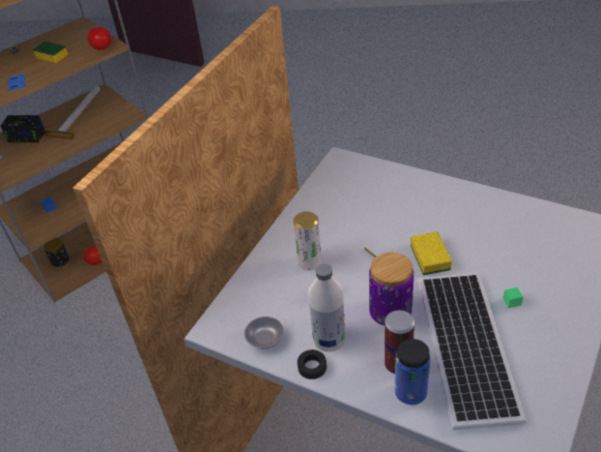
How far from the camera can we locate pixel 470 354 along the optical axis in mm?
1327

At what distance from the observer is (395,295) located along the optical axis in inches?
52.72

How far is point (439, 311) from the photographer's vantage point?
1413mm

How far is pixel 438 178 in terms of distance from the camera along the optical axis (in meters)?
1.735

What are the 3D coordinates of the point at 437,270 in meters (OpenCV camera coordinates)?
(0.293, 0.096, 1.502)

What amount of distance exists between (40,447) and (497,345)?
1.643 metres

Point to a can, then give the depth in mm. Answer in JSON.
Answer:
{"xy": [396, 335], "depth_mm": 1241}

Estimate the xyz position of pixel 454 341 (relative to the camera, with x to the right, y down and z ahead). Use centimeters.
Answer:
(29.9, 22.3, 135.3)

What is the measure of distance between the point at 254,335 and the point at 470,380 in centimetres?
43.2

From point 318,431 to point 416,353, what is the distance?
3.792ft

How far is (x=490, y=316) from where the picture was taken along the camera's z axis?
139.4 centimetres

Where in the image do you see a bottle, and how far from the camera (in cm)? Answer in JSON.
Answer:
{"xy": [327, 310], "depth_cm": 129.0}

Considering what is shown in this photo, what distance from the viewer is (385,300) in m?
1.353

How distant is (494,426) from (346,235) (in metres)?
0.560

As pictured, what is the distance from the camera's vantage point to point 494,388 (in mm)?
1269

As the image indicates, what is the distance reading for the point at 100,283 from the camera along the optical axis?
2821 mm
